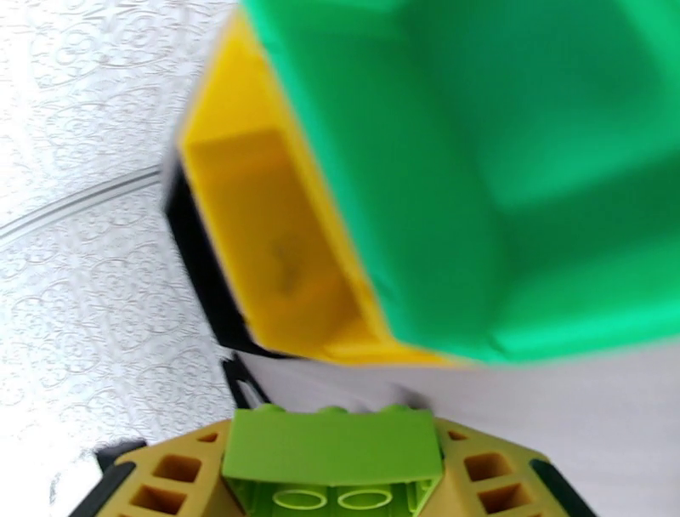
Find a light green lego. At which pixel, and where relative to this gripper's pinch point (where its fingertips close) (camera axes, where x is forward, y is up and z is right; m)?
(331, 447), offset (-0.025, 0.012, -0.003)

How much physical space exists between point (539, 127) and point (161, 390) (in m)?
0.732

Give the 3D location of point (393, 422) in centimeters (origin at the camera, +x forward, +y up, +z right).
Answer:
(6.9, -3.3, 1.2)

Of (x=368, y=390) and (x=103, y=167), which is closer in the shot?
(x=368, y=390)

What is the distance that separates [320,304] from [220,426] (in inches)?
5.69

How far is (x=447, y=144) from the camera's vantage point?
0.435 ft

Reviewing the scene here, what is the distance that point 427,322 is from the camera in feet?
0.339

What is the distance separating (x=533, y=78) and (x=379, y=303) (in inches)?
4.18

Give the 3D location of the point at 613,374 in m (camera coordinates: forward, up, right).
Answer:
(0.121, -0.053, 0.130)

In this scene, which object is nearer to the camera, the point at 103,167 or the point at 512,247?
the point at 512,247

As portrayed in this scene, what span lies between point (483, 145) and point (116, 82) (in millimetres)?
375

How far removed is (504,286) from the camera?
133mm

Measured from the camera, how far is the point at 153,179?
0.631 m

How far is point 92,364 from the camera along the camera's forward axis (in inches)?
21.41

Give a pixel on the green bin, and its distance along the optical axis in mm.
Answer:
(510, 170), 132 mm

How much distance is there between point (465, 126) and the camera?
0.458ft

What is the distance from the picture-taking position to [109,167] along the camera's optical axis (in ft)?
1.680

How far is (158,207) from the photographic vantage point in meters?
0.647

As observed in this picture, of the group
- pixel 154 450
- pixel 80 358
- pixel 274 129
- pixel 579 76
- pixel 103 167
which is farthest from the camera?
pixel 80 358
